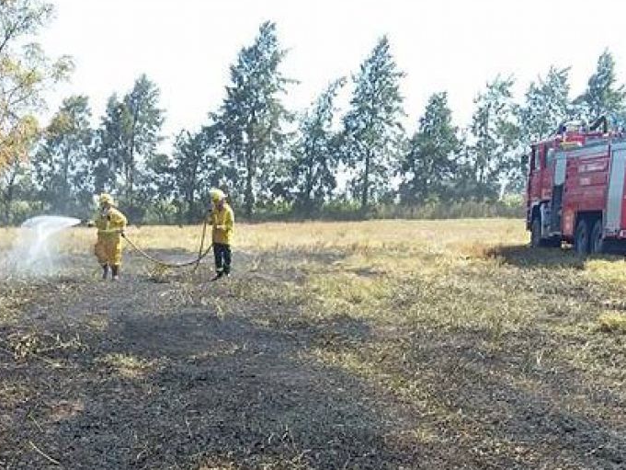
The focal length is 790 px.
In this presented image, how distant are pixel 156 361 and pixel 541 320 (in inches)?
194

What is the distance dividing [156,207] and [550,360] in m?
53.0

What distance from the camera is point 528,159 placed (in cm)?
2291

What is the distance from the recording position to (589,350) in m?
8.01

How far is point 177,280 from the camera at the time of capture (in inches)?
560

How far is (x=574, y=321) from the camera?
9621 millimetres

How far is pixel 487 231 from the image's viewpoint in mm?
33378

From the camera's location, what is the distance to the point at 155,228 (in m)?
43.2

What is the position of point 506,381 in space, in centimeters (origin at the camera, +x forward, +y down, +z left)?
(677, 125, -166)

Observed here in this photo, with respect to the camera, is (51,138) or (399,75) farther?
(399,75)

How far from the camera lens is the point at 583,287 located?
42.3ft

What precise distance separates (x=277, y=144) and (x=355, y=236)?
97.1ft

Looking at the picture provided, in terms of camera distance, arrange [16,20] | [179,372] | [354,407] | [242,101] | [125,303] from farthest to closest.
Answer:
[242,101], [16,20], [125,303], [179,372], [354,407]

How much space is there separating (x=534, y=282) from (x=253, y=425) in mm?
9154

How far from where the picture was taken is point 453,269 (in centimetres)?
1598

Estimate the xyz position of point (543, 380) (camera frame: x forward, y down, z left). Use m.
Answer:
(6.82, 1.25, -1.98)

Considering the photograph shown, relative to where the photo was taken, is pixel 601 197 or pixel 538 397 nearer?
pixel 538 397

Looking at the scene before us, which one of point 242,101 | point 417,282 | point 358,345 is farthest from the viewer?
point 242,101

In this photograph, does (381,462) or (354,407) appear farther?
(354,407)

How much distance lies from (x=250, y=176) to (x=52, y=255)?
37133 millimetres

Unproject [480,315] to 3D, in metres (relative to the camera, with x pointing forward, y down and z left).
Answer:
(10.01, 1.01, -2.11)

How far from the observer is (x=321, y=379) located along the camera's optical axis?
265 inches

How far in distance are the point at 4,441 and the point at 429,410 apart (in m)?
2.93
